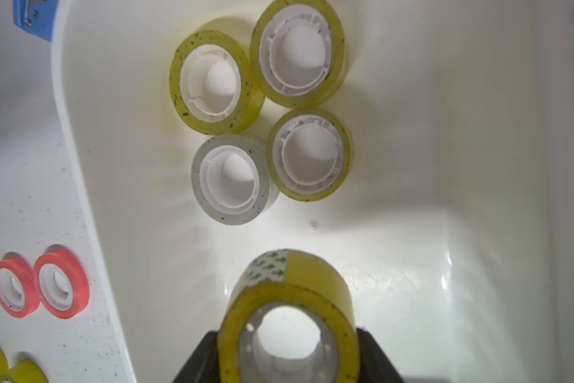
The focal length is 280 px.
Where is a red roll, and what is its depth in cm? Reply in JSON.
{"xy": [59, 277], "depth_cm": 23.8}
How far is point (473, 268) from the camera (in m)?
0.134
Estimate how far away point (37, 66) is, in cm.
20.3
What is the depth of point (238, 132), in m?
0.149
